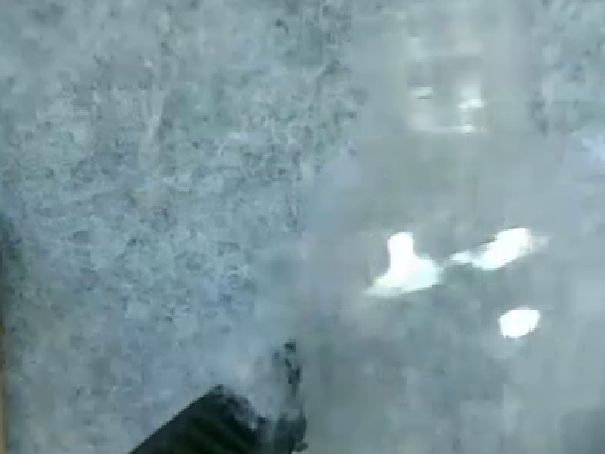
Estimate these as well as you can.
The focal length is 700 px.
Prompt: what depth is the spot at (x=104, y=126) at
(in meters)
Response: About 0.109 metres.

Prompt: I'd like the distance from the camera to the spot at (x=328, y=262). (in meters)
Response: About 0.111 metres.

Prompt: how about the spot at (x=274, y=95), is it farther than 0.061 metres from the camera
Reply YES or NO.
Response: YES

Prompt: Find the depth of the spot at (x=33, y=298). (in meters)
Response: I'd say 0.119 metres.

Prompt: Check whether the distance from the camera to the spot at (x=129, y=360) is below 0.22 metres. Reply YES or NO.
Response: YES

Prompt: What's the distance from my viewpoint to the spot at (x=379, y=174)? (in meters)
Response: I'd say 0.106 metres.

